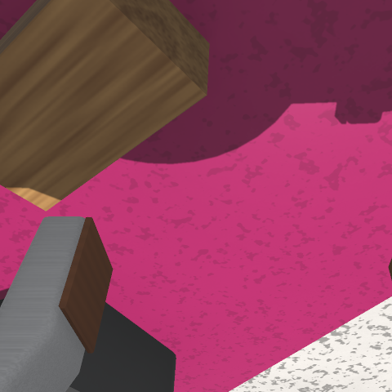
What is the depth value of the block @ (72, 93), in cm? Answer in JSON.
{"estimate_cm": 10.1}
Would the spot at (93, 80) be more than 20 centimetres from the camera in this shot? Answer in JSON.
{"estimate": false}
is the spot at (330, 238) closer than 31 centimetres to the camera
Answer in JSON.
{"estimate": true}
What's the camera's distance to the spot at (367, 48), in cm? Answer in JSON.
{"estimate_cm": 11.3}
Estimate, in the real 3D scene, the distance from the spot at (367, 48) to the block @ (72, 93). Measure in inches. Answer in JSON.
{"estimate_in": 2.9}
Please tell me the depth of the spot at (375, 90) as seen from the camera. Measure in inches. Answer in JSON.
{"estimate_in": 4.8}
